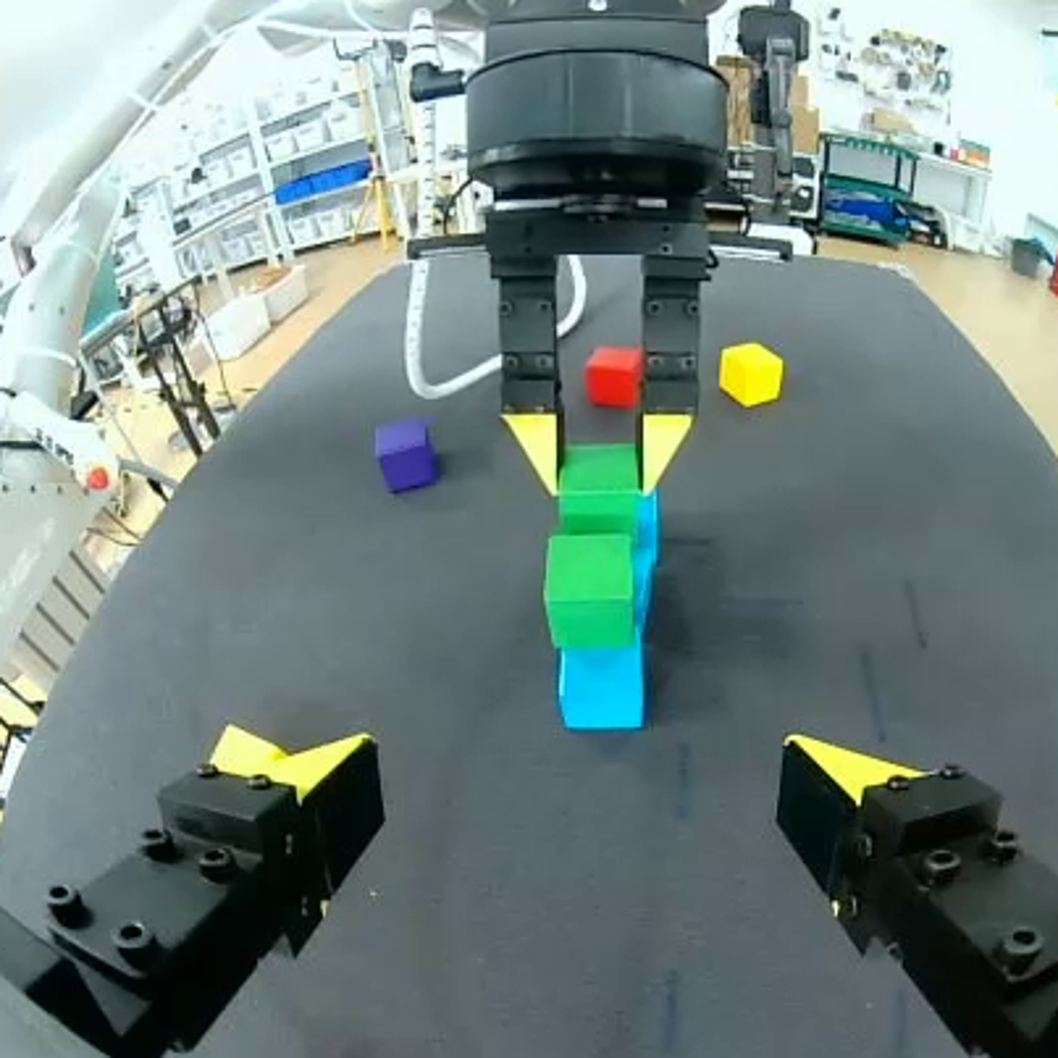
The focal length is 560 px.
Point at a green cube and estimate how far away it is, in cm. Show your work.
Position in the image: (592, 568)
Edges: (590, 536), (590, 647)
Span in pixels = 647 − 536 = 111 px
True span ≈ 3.9 cm
Depth = focal length × true span / span in pixels = 560 × 3.9 / 111 = 19.7 cm
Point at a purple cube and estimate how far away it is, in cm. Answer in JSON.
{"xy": [405, 452], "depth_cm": 30.0}
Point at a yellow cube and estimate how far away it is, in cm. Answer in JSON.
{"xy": [749, 374], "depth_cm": 34.2}
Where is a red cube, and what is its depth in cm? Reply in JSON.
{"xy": [615, 366], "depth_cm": 34.4}
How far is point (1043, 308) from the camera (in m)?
2.60
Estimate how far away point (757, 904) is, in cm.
15.8
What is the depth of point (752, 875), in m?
0.17
